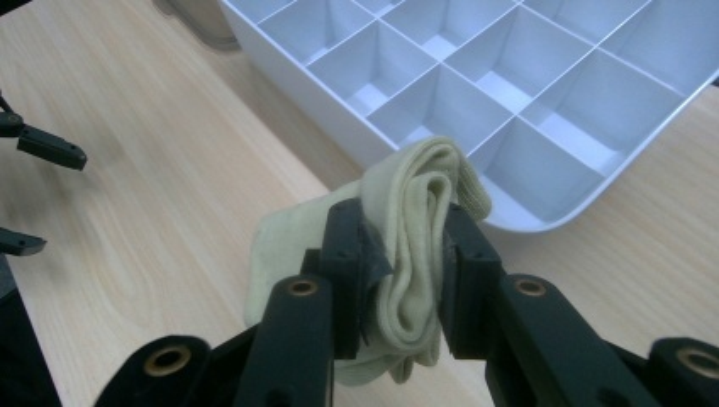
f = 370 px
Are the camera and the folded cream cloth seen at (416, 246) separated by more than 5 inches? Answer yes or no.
no

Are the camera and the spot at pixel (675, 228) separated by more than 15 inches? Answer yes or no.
no

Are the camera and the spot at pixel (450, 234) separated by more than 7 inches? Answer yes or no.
no

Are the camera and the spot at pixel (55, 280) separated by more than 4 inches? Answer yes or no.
yes

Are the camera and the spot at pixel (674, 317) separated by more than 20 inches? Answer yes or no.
no

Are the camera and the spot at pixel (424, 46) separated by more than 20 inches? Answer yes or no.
no

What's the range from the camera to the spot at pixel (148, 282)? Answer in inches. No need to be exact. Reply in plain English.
It's 10 inches away.

